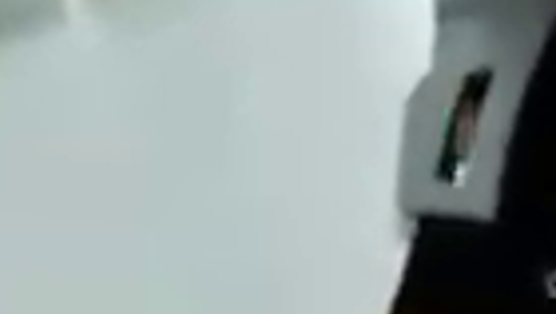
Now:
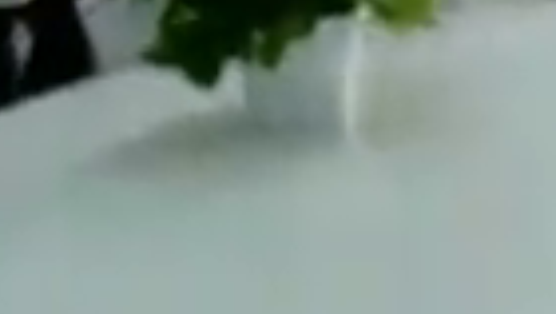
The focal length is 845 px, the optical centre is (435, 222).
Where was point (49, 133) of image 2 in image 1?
out of view
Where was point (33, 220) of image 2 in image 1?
out of view
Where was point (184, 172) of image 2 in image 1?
out of view
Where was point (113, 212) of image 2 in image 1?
out of view
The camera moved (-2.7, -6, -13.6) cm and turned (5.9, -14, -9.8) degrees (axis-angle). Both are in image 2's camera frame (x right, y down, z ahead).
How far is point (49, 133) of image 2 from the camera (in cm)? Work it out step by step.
In image 1: out of view, so can't triangulate
Depth ≈ 102.9 cm
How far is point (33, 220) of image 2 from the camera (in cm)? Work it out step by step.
In image 1: out of view, so can't triangulate
Depth ≈ 71.0 cm
